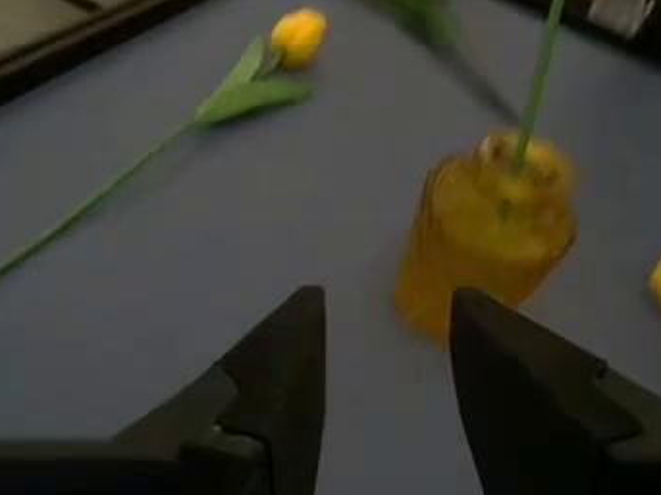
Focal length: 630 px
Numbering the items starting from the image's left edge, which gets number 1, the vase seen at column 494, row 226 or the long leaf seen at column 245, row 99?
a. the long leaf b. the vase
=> a
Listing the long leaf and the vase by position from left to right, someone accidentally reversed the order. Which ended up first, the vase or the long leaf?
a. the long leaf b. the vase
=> b
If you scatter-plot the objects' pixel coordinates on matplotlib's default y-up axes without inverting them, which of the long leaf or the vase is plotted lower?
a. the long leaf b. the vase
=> a
